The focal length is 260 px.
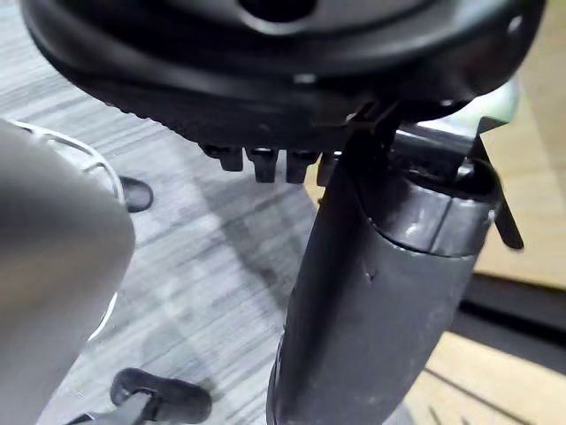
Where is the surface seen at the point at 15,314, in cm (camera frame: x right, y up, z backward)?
(-14.0, -4.4, -13.1)

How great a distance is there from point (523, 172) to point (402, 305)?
179 mm

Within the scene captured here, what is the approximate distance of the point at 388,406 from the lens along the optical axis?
0.209ft

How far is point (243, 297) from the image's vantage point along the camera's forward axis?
1.965 feet

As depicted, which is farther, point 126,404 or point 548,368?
point 126,404

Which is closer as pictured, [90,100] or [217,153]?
[217,153]

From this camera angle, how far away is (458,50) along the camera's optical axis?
0.125ft

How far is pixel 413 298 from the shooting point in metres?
0.047

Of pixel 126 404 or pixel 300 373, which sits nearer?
pixel 300 373

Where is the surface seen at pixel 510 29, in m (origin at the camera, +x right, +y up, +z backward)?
(0.030, 0.028, -0.036)

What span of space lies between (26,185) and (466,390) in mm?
472

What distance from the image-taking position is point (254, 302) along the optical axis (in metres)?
0.605

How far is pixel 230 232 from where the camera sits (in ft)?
1.935

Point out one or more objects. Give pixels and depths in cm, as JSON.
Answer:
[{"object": "floor", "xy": [203, 266], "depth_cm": 57.7}]

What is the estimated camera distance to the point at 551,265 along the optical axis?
17.8cm

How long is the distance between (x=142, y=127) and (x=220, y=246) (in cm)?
29.1

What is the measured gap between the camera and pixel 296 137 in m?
0.066

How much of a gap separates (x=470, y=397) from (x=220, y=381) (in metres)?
0.481
